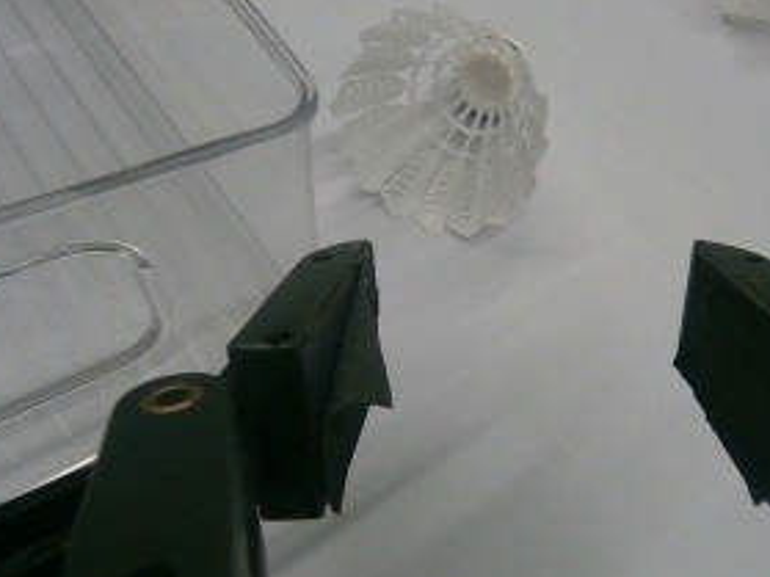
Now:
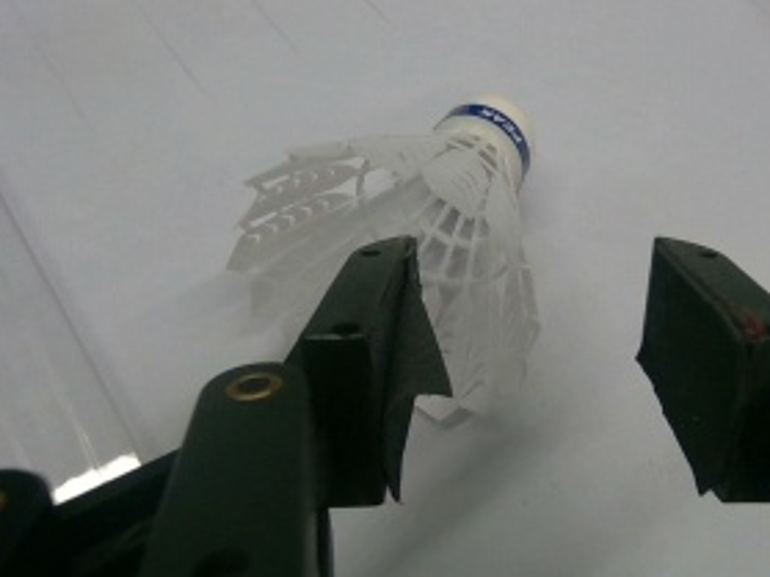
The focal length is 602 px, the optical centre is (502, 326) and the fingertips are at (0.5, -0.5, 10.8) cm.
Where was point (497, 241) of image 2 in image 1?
[507, 128]
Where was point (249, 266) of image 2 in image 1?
[341, 114]
